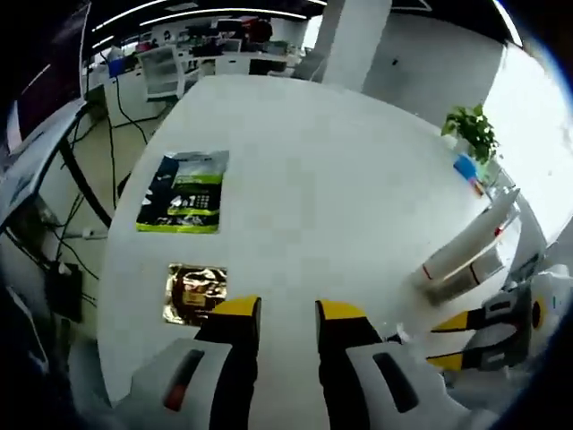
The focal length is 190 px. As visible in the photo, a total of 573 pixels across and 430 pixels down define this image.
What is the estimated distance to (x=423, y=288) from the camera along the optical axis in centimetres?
19.9

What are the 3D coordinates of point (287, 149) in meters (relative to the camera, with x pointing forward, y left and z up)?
(0.333, 0.004, 0.120)

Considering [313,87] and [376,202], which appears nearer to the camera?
[376,202]

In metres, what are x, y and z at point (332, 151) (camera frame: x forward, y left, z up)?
(0.359, -0.085, 0.126)

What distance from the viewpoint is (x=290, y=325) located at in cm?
15.7

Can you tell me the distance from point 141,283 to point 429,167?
694mm

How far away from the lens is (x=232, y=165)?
0.915 ft

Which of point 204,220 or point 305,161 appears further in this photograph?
point 305,161

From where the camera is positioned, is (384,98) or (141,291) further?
(384,98)

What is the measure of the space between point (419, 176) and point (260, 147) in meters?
0.389

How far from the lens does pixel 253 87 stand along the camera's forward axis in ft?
1.938

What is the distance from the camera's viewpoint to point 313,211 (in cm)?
24.9

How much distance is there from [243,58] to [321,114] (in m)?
1.888

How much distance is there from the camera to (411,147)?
519 mm

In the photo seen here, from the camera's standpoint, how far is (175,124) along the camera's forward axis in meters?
0.339

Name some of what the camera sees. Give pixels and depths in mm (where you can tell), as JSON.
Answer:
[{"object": "gold sachet", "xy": [196, 291], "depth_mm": 159}, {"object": "green-and-black sachet", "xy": [183, 193], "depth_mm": 226}, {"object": "potted plant", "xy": [470, 130]}, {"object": "tubes", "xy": [466, 252]}]

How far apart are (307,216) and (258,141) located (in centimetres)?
18.4

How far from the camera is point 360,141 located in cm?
42.5
